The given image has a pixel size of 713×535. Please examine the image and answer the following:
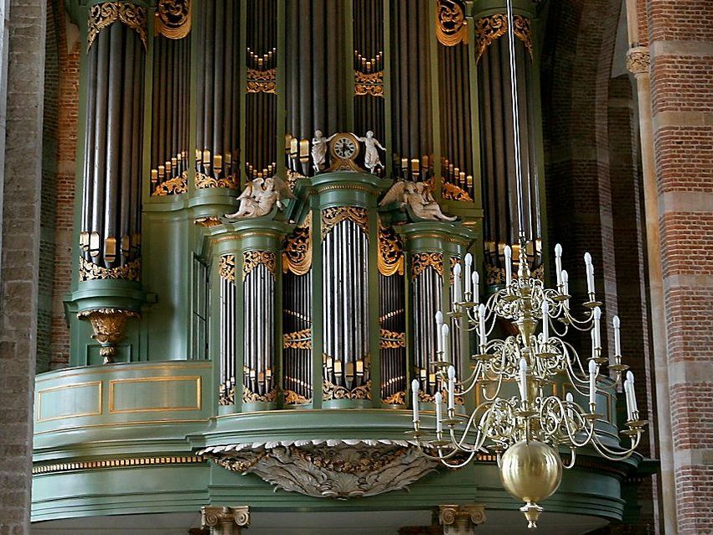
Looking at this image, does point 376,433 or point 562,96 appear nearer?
point 376,433

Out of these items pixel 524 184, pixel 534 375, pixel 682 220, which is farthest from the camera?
pixel 524 184

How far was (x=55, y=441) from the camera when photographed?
17.4 metres

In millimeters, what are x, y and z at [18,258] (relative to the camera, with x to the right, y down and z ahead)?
(-2599, -68, 11493)

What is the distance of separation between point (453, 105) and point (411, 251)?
2767 millimetres

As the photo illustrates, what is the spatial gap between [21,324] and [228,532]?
20.5 ft

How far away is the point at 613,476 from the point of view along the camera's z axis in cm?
1871

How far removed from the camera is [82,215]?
18.9 meters

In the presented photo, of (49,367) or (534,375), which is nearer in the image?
(534,375)

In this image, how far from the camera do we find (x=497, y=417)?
39.4 ft

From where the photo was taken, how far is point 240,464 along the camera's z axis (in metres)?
17.0

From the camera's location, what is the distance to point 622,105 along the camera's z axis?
944 inches

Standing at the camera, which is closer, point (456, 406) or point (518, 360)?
point (518, 360)

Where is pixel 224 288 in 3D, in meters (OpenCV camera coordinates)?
(-1.54, 0.25, 17.54)

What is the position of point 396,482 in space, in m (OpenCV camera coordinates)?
(0.46, 2.45, 17.07)

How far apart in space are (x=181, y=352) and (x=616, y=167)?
8655 millimetres

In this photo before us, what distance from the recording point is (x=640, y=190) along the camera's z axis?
79.5 feet

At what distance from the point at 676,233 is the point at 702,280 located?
0.58 metres

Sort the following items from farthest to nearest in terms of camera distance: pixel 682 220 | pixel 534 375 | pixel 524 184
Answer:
pixel 524 184 > pixel 682 220 > pixel 534 375

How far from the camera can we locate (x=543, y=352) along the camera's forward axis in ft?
38.0

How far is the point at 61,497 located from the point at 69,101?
269 inches

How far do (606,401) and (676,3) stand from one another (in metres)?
5.09

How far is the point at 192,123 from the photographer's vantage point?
1919 centimetres
